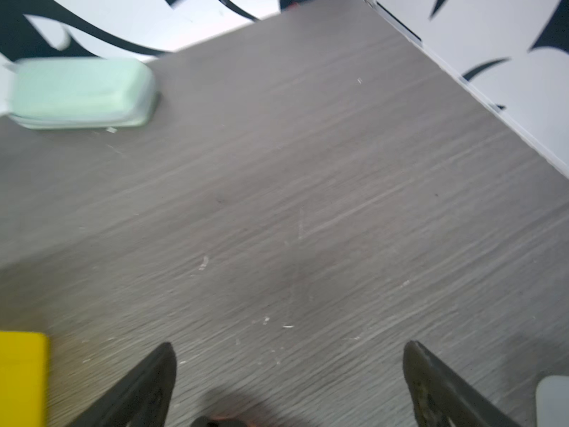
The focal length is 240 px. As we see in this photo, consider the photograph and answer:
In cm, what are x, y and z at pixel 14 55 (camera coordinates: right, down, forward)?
(-34.5, -19.0, 31.9)

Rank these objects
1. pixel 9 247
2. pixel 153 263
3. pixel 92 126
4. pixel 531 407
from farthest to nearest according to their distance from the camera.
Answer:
pixel 92 126 > pixel 9 247 > pixel 153 263 > pixel 531 407

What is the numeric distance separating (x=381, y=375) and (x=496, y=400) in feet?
0.235

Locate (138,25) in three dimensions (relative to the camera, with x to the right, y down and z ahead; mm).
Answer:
(-206, -250, 347)

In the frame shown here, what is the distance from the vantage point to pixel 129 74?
0.271 metres

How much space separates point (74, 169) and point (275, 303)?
0.269m

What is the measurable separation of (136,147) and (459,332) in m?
0.351

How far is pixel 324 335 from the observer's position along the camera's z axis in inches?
6.99

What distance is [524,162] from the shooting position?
0.220m

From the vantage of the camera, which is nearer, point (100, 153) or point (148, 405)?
point (148, 405)

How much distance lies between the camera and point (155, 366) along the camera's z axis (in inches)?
3.27

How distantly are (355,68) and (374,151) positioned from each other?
12.6cm

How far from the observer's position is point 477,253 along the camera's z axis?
19.0 centimetres

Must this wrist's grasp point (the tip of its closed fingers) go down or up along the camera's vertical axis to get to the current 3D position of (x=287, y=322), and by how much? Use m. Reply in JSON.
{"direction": "down", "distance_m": 0.028}

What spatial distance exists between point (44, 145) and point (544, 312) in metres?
0.518

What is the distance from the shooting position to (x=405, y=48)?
30.6 centimetres

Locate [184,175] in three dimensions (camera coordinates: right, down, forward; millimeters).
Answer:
(-104, -37, 256)

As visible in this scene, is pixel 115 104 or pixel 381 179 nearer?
pixel 381 179

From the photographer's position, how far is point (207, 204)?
23.8 centimetres

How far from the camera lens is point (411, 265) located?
191 mm

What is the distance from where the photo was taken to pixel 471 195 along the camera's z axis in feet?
0.696

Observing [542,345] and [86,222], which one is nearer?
[542,345]

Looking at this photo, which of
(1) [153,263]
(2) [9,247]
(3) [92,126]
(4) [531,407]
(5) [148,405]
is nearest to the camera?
(5) [148,405]

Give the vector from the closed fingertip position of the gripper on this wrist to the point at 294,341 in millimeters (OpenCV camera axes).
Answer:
(5, 39, 84)

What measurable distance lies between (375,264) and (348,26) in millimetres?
327

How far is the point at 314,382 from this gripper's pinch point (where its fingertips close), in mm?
96

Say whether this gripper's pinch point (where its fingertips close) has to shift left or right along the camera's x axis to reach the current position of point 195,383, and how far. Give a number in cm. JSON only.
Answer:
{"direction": "left", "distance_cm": 6.7}
